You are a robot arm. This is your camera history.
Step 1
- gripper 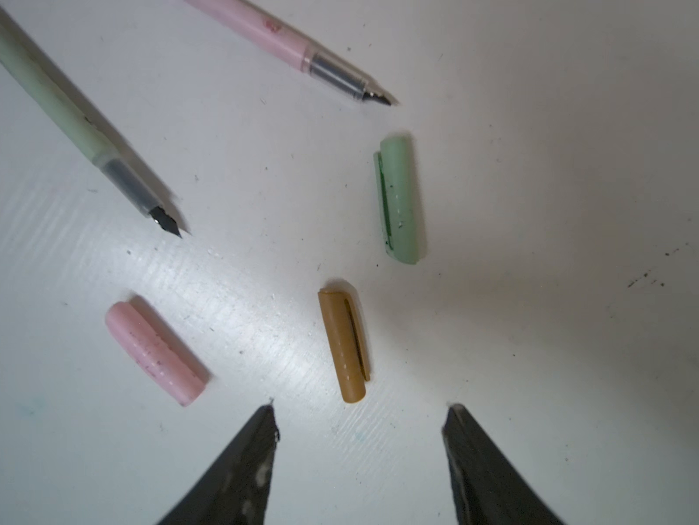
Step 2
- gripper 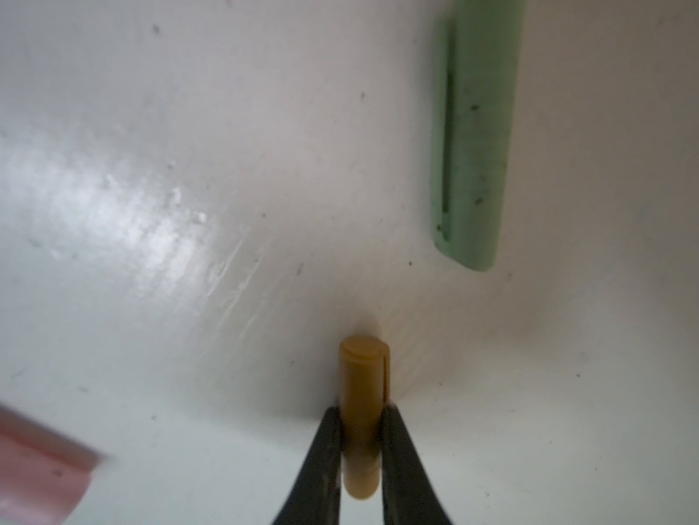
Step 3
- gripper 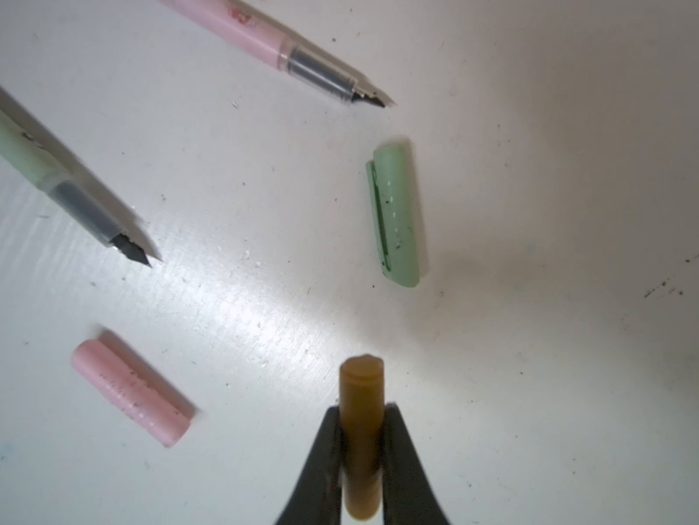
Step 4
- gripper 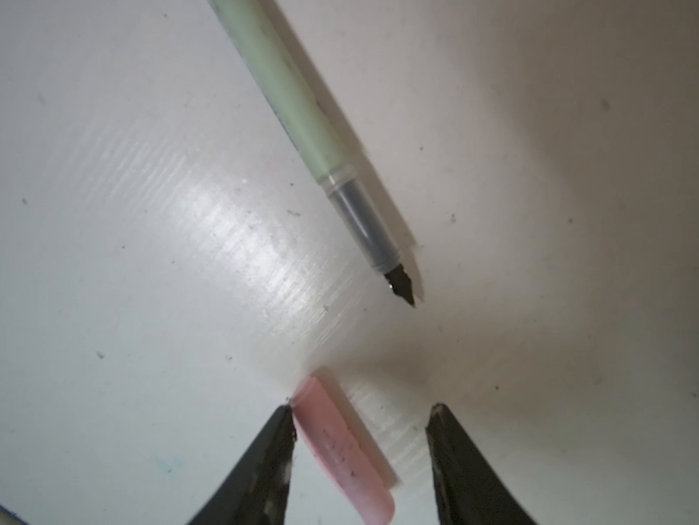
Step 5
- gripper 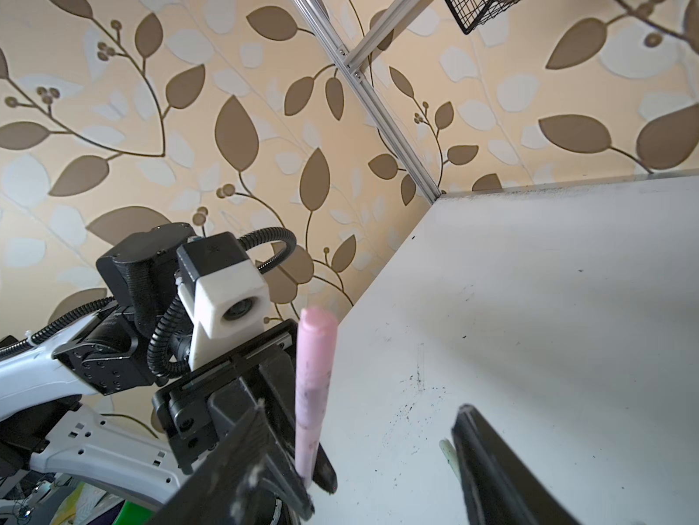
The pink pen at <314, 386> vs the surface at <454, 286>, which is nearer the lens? the pink pen at <314, 386>
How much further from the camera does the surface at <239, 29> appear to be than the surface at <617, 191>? ~0.223 m
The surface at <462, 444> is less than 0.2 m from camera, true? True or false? true
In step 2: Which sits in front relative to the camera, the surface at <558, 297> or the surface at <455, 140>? the surface at <455, 140>
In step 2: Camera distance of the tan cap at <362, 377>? ~0.080 m
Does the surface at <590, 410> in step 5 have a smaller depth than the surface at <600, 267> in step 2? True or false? false
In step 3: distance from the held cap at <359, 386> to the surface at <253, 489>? ~0.130 m
